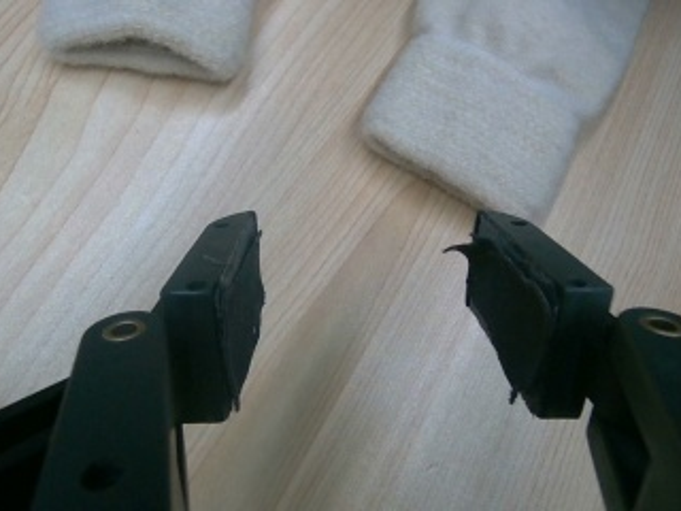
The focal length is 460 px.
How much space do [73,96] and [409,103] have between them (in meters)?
0.124

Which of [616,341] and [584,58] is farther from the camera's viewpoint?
[584,58]

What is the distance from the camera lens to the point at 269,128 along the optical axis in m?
0.175

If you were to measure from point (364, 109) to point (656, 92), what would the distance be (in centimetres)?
14.3

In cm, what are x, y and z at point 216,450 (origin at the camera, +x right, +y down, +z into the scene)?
(-3.7, 5.8, 13.6)

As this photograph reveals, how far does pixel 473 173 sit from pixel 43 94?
0.521 feet

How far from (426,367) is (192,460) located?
0.078 metres

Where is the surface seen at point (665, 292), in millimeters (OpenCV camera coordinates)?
(124, 14, 176)

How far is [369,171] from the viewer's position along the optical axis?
17.5 centimetres

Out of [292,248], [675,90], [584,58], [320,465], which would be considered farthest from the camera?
[675,90]

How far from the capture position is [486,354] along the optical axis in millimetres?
158

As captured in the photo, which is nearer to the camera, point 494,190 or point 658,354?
point 658,354

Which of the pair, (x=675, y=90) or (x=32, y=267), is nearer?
(x=32, y=267)

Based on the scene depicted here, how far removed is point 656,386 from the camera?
5.9 cm

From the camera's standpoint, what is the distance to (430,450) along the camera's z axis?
14.5 centimetres

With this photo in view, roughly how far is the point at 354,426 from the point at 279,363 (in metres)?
0.031

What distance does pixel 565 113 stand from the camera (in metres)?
0.174

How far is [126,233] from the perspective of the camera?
6.06 inches

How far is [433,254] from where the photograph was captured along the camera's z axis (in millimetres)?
167

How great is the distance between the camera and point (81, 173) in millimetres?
158

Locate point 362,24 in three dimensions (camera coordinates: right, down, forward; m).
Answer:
(0.010, -0.100, 0.199)

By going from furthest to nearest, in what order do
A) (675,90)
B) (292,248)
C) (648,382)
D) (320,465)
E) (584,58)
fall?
(675,90) > (584,58) > (292,248) > (320,465) > (648,382)

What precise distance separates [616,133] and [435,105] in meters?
0.089
